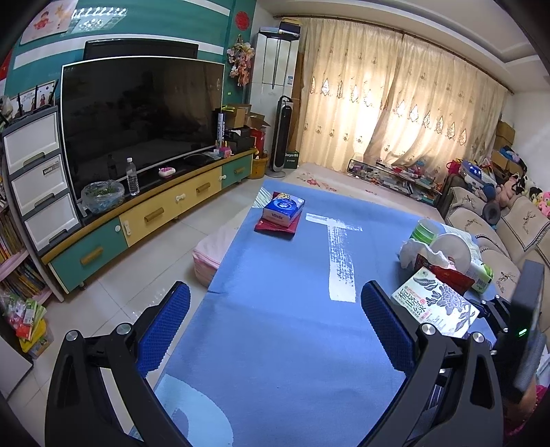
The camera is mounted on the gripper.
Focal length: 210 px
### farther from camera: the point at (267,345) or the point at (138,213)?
point at (138,213)

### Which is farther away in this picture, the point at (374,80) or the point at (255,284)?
point at (374,80)

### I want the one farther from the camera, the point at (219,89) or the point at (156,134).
point at (219,89)

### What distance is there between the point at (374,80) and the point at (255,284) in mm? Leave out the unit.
2925

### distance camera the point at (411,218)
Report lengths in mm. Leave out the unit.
446

